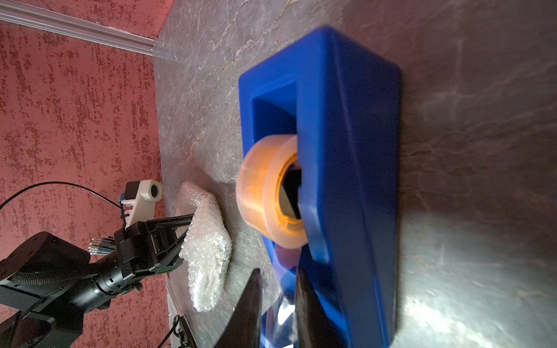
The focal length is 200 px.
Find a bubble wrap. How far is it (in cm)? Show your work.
Location: (206, 251)
Edges: (181, 247), (231, 244)
Apparent size = sqrt((231 - 181)^2 + (247 - 244)^2) = 50 px
Physical size: about 7.1 cm
Depth = focal length * physical size / apparent size = 200 * 7.1 / 50 = 28.4 cm
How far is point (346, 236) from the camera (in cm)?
8.9
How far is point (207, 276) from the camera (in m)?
0.274
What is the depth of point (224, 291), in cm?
32.4
